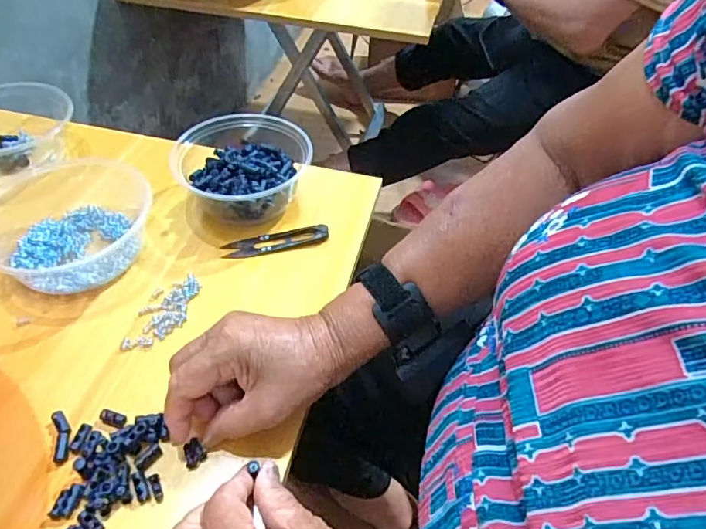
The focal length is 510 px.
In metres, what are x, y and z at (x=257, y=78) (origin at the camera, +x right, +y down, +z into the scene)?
(-0.326, -0.639, 1.685)

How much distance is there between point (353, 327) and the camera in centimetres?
35.2

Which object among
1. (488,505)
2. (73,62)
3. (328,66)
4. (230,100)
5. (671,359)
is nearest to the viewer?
(671,359)

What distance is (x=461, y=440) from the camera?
0.289 m

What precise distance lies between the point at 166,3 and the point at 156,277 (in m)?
0.632

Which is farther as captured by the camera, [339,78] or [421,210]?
[339,78]

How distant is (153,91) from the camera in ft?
3.455

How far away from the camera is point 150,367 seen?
1.319 feet

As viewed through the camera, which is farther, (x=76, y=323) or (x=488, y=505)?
(x=76, y=323)

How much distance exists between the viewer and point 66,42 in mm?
809

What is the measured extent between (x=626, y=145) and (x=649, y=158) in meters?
0.015

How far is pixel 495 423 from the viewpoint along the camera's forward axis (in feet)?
0.894

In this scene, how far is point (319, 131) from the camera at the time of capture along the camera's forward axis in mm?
1439

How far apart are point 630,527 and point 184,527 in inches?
9.20

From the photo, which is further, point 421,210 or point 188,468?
point 421,210

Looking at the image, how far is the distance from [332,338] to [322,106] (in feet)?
3.407

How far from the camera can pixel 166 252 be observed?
47.8cm

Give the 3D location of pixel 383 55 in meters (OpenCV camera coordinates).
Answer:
(0.091, -0.621, 1.461)

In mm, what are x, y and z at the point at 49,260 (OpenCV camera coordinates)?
(-272, -4, 450)

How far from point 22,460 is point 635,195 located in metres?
0.406

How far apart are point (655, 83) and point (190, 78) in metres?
1.131

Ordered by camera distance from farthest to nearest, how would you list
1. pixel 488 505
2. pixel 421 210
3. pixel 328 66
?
1. pixel 328 66
2. pixel 421 210
3. pixel 488 505

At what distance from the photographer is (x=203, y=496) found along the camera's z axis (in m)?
0.343
